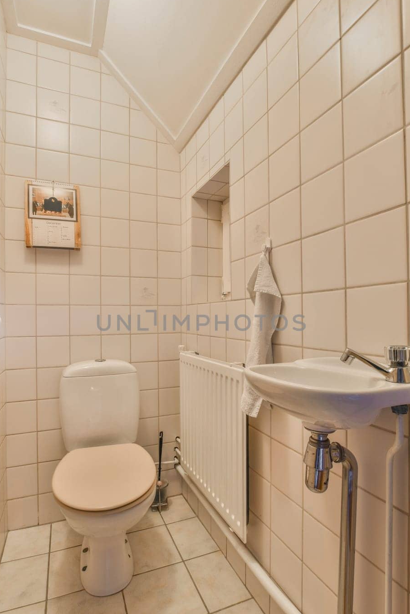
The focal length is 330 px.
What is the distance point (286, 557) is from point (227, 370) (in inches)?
24.2

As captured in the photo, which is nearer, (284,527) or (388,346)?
(388,346)

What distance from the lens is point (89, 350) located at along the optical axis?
68.1 inches

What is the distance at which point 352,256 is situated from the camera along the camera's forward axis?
82 cm

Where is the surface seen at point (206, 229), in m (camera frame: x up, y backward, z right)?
(0.42, -1.83, 0.01)

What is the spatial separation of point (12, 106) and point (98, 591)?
215 cm

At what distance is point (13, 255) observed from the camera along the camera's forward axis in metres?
1.61

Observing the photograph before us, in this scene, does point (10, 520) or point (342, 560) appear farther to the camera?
point (10, 520)

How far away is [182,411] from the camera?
1723 millimetres

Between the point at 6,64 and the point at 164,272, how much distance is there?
125 centimetres

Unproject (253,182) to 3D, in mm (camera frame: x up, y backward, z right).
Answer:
(455, -1250, 177)

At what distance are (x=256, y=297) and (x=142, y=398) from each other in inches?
40.0

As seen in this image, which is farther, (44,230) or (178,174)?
(178,174)

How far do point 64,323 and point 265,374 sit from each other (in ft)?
4.01

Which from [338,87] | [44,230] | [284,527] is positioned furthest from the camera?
[44,230]

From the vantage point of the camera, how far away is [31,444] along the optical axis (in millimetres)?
1615

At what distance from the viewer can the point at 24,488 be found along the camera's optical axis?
1.60 metres

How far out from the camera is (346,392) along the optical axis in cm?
55

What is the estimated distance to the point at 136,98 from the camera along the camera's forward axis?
73.9 inches

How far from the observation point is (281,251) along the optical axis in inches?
42.8

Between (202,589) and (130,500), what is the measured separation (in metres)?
0.52

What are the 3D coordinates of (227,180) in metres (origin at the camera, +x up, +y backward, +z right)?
(0.60, -1.62, 0.11)

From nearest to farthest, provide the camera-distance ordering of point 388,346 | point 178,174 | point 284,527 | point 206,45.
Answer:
point 388,346
point 284,527
point 206,45
point 178,174
